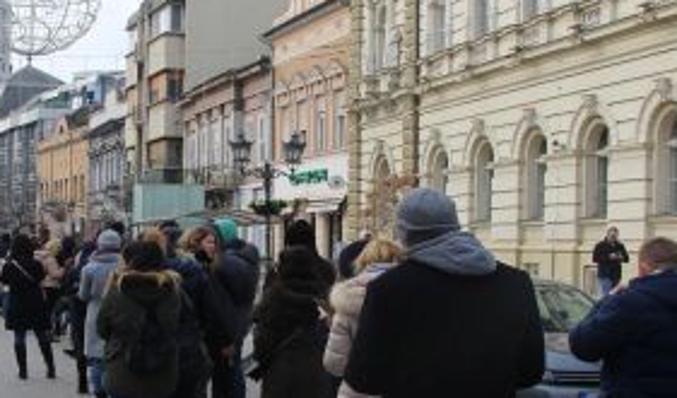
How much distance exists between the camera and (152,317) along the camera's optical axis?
8521 mm

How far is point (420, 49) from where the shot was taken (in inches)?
1559

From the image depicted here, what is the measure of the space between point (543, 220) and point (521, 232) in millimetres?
993

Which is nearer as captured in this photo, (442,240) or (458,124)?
(442,240)

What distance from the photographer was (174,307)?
8.58 metres

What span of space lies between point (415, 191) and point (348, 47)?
41335mm

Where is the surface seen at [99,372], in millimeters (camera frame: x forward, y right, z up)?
(12375, -2185, -1589)

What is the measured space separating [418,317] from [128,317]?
13.9 feet

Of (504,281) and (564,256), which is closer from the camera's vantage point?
(504,281)

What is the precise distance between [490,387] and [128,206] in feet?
230

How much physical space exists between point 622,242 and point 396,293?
81.9ft

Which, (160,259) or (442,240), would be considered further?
(160,259)

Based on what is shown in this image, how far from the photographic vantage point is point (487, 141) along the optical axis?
116ft

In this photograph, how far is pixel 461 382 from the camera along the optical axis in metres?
4.51

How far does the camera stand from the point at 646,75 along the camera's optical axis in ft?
91.6

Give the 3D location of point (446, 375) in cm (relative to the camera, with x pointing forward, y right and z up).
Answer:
(451, 36, -58)

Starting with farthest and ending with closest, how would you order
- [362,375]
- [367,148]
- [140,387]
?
[367,148], [140,387], [362,375]

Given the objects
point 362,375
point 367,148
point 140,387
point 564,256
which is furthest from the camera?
point 367,148

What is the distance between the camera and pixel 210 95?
201 ft

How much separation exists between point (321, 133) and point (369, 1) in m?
7.27

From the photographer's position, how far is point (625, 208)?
28.8 m

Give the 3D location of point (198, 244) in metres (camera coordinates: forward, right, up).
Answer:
(11.05, -1.13, -0.37)

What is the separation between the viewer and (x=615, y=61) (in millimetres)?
29101
